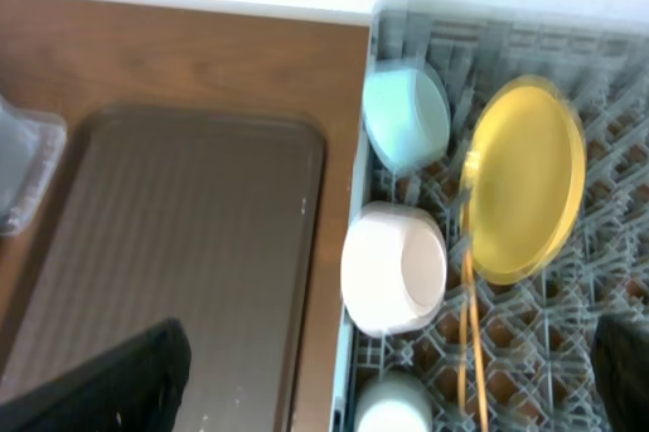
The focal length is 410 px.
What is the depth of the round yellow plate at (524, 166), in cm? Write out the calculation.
True size ~ 18.5 cm
Edges: (524, 77), (524, 275)
Size in the image = 275 - 77 = 198 px
Distance = focal length * true size / size in the image = 410 * 18.5 / 198 = 38.3 cm
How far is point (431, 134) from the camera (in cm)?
42.0
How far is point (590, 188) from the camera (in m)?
0.502
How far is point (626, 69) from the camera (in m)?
0.513
